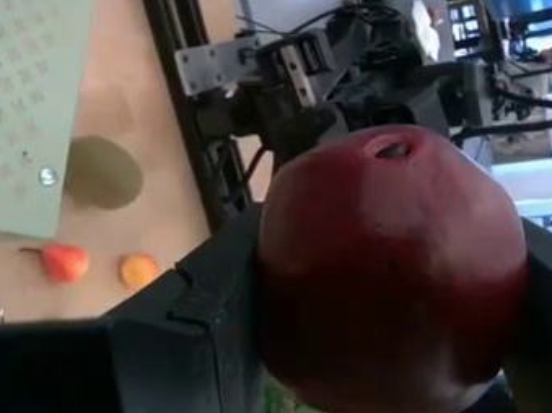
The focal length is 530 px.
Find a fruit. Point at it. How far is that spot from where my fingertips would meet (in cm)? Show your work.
Where the fingertips would meet: pixel (375, 221), depth ≈ 11.0 cm
Fruit: pixel (393, 270), depth ≈ 7.3 cm
Forward = object depth - fingertip depth = 7.3 - 11.0 = -3.7 cm
Right of the fingertips ≈ -0.1 cm
Down from the fingertips ≈ 0.1 cm
Total distance = √(forward² + right² + down²) = √((-3.7)² + (-0.1)² + 0.1²) = 3.7 cm
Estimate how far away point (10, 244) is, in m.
0.392
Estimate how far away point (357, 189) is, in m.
0.078
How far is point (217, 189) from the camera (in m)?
0.609
